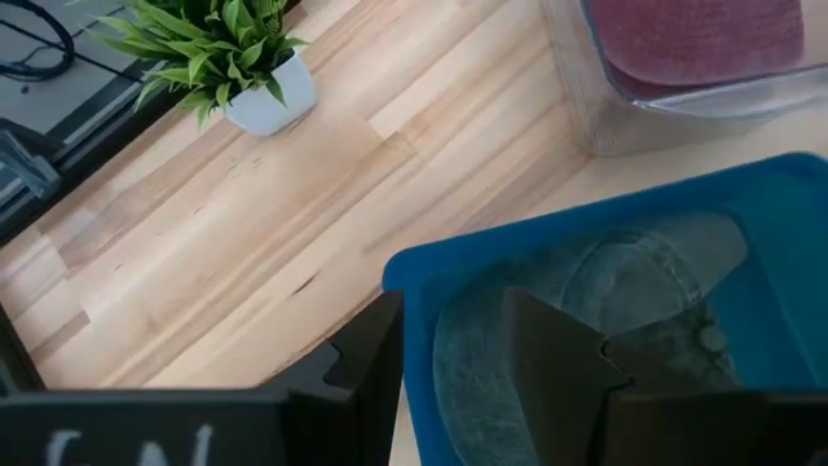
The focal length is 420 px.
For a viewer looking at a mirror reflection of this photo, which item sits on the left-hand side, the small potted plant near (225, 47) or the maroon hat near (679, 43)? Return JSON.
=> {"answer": "the maroon hat"}
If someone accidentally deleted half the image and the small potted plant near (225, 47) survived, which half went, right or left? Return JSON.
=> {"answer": "right"}
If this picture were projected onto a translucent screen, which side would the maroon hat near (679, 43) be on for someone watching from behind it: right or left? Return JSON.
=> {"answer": "left"}
